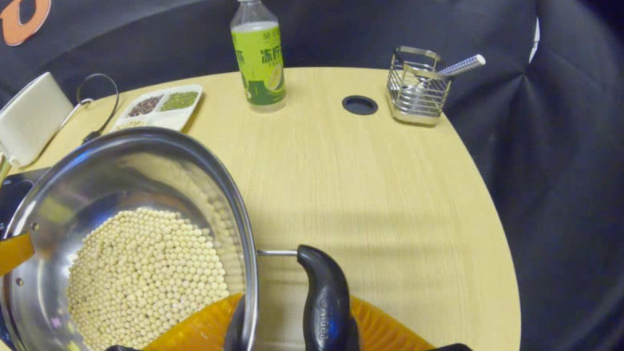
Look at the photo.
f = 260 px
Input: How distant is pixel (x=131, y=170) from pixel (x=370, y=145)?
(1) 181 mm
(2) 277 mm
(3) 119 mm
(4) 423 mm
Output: 2
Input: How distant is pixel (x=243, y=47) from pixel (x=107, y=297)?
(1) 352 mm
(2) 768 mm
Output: 1
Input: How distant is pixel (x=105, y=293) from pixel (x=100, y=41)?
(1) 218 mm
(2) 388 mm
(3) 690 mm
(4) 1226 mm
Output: 3
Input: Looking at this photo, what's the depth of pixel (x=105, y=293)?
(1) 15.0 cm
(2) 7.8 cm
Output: 1
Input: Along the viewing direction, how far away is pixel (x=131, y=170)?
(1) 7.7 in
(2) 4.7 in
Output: 1
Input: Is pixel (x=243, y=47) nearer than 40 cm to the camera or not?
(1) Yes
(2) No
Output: 1
